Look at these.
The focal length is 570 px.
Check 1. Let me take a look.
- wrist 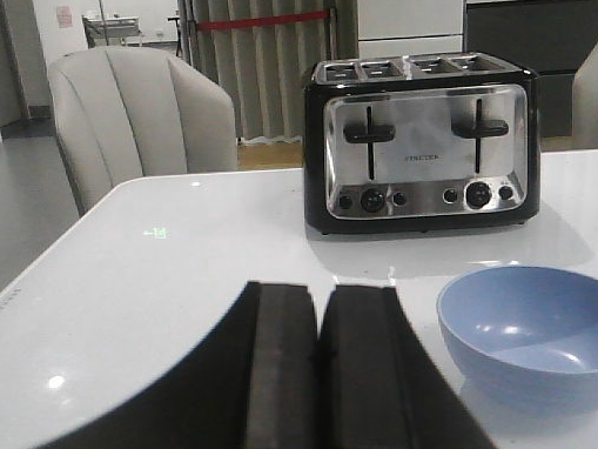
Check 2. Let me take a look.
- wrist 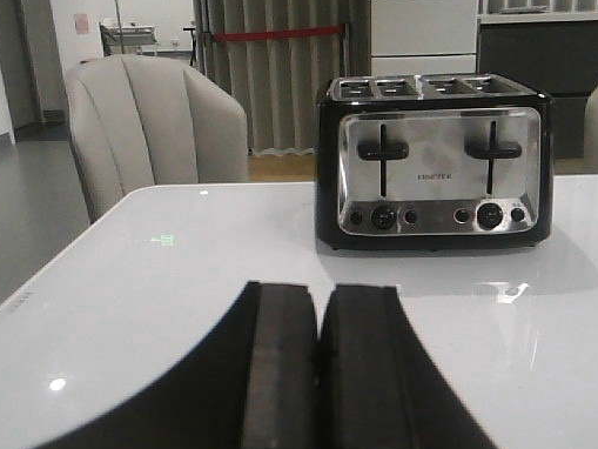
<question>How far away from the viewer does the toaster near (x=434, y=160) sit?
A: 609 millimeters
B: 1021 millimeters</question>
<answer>A</answer>
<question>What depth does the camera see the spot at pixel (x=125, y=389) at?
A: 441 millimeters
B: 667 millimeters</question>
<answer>A</answer>
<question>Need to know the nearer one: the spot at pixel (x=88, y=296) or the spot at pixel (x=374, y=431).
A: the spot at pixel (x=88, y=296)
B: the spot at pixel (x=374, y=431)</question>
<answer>B</answer>
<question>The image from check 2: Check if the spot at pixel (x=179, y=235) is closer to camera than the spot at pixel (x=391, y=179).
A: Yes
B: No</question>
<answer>B</answer>
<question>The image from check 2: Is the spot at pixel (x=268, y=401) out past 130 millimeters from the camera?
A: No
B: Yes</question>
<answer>A</answer>
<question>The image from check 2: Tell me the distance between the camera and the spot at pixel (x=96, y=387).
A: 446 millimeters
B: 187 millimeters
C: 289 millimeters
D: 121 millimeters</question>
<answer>A</answer>
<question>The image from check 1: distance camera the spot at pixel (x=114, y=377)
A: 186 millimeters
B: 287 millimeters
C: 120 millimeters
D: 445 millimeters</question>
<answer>D</answer>
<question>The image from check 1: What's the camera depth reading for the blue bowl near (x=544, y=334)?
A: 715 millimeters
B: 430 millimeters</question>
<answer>B</answer>
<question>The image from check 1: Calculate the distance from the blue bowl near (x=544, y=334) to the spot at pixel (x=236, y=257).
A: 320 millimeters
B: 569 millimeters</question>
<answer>A</answer>
